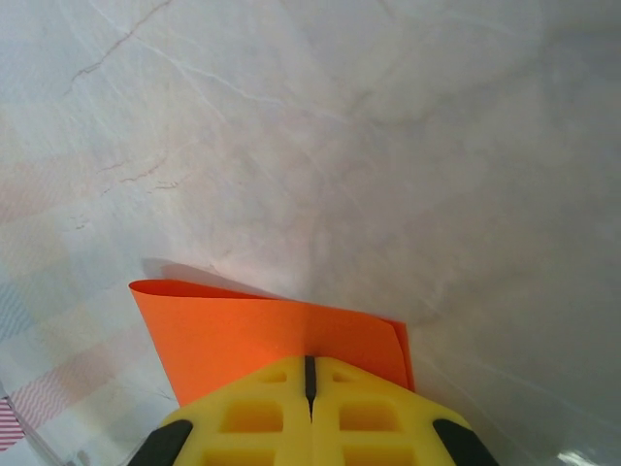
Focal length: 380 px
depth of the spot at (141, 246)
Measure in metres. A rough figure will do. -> Roughly 0.12 metres from the viewpoint.
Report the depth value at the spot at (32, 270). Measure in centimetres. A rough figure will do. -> Around 22 centimetres.
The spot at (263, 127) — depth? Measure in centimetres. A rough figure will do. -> I'd say 7 centimetres.
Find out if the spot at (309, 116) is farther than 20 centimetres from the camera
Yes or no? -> No
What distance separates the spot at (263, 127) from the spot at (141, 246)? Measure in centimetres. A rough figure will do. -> It's about 7 centimetres.
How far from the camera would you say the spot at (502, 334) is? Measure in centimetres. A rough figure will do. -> Somewhere near 6 centimetres.
